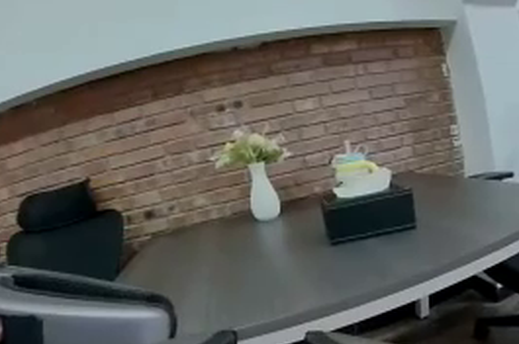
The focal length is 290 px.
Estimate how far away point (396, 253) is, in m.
0.549
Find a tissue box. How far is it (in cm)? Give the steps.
Location: (382, 212)
Opposite edges: (323, 220), (414, 205)
Size in pixels = sqrt((414 - 323)^2 + (220 - 205)^2) = 92 px
Actual size: about 21.3 cm
Depth = focal length * actual size / size in pixels = 290 * 21.3 / 92 = 67.1 cm
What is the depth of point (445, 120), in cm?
133.4
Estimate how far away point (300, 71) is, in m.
1.192
